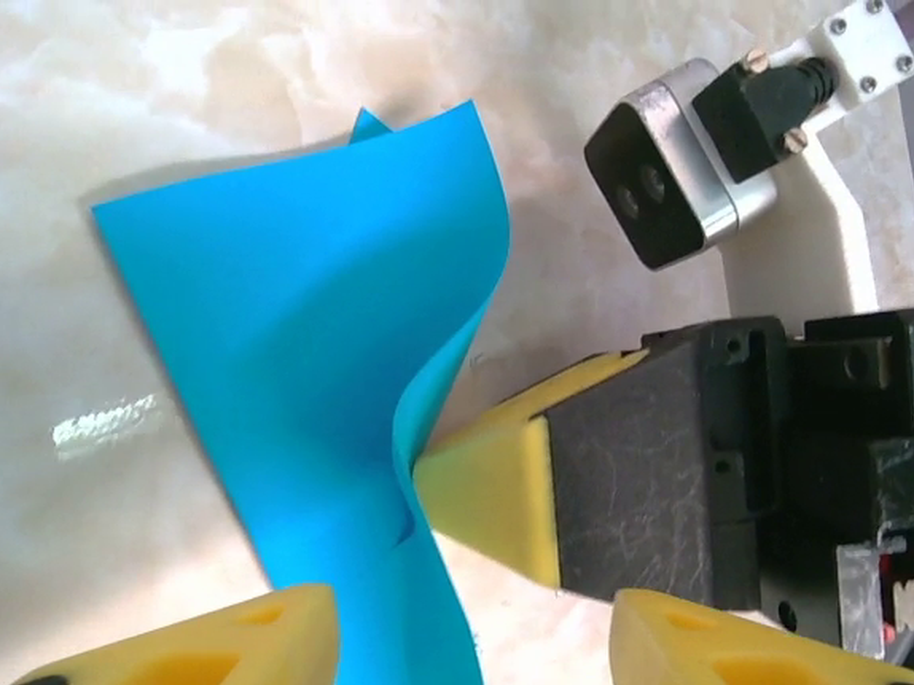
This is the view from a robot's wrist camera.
Input: What left-right shift would put the TCP in line with the cyan-blue paper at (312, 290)?
Output: 3.9 centimeters to the left.
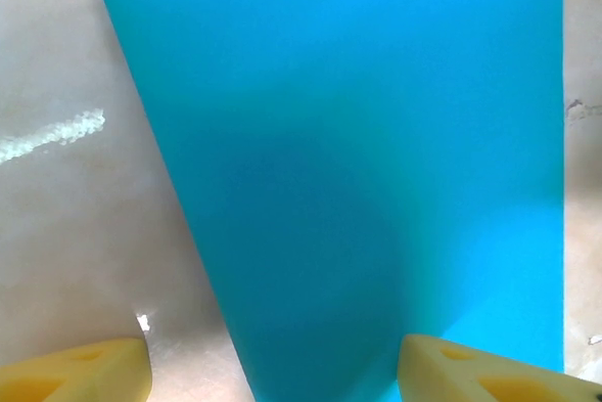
Input: What left-right shift would put the TCP in line with the blue paper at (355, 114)?
Output: 1.6 centimeters to the right.
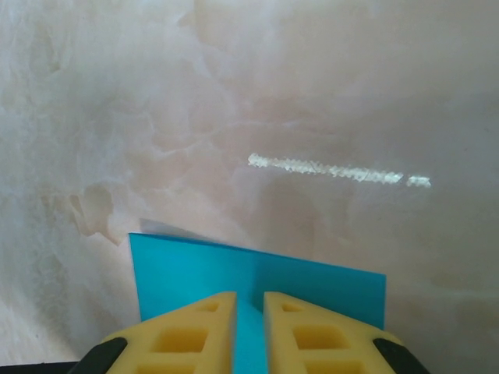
Input: What left-right shift would put the TCP in line with the blue paper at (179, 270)?
Output: 2.7 centimeters to the left.
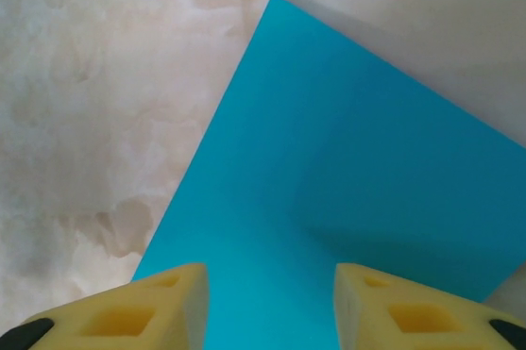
Input: What left-right shift would put the TCP in line with the blue paper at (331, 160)?
Output: 1.7 centimeters to the right.
